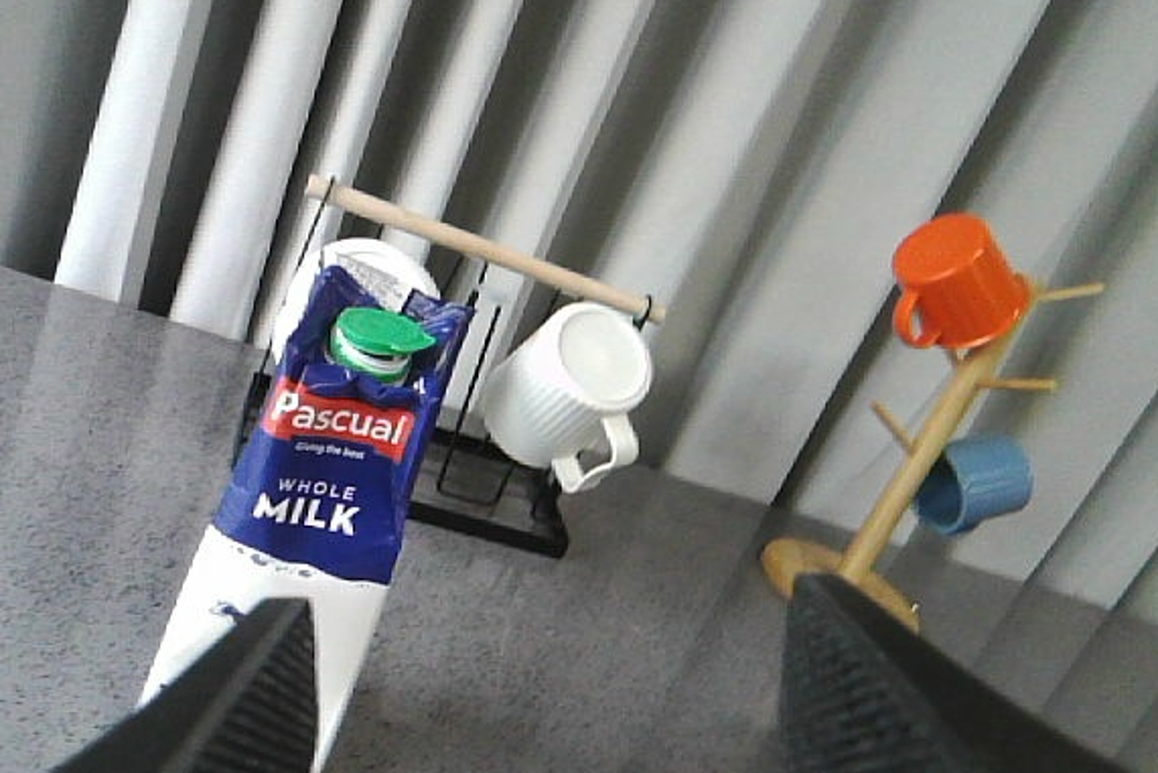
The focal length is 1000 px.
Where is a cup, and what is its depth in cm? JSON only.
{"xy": [560, 396], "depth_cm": 59.2}
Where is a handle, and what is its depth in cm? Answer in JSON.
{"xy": [623, 447], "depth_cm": 60.0}
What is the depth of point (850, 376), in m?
0.880
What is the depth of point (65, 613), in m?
0.441
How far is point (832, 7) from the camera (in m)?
0.742
